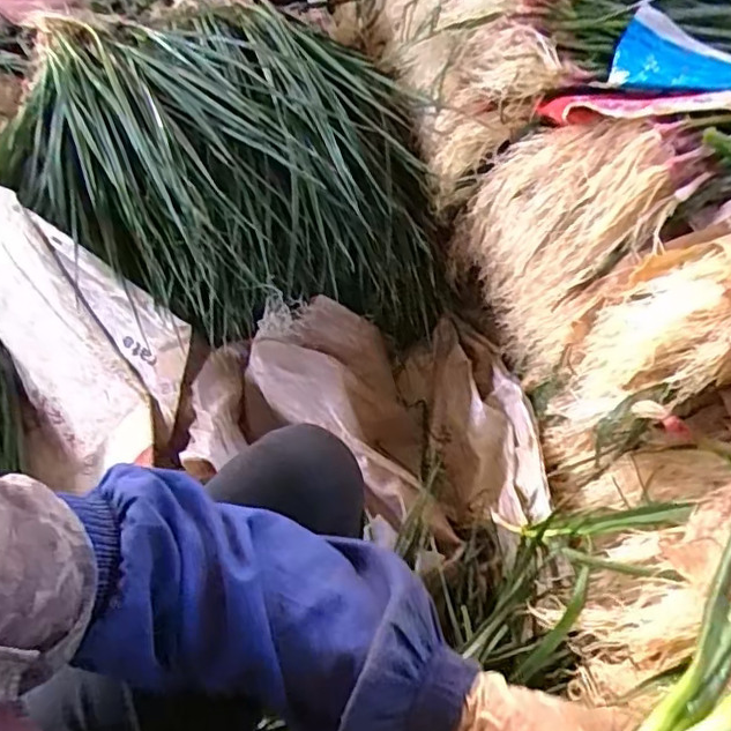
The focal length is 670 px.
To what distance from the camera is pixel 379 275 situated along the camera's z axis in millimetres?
890

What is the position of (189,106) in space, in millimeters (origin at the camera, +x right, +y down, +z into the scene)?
(-237, -349, 899)

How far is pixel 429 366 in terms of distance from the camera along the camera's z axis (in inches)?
38.90

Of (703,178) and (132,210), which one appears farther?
(132,210)

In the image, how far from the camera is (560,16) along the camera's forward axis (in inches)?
31.46

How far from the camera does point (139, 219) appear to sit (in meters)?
0.88

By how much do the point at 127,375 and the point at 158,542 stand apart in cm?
55.9

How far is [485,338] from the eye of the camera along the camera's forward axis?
36.44 inches

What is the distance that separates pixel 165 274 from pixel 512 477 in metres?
0.50

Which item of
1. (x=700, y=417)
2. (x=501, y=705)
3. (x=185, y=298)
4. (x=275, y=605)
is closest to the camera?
(x=501, y=705)

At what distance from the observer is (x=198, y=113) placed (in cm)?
89.2

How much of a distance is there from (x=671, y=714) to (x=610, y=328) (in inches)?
15.75

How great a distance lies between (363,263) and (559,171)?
0.898 ft

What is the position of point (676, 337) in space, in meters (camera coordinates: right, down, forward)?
(0.272, -0.024, 0.595)

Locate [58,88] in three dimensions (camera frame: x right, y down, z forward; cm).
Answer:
(-43.7, -39.4, 94.3)

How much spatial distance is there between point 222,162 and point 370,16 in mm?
508

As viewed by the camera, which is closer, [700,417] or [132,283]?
[700,417]

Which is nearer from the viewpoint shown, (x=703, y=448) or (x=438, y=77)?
(x=703, y=448)

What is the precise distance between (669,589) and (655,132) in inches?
17.80

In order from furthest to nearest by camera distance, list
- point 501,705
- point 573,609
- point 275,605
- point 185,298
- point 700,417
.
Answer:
1. point 185,298
2. point 700,417
3. point 573,609
4. point 275,605
5. point 501,705

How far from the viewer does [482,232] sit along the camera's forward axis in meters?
0.86

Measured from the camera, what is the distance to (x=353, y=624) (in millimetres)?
384

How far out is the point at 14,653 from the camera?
309 millimetres
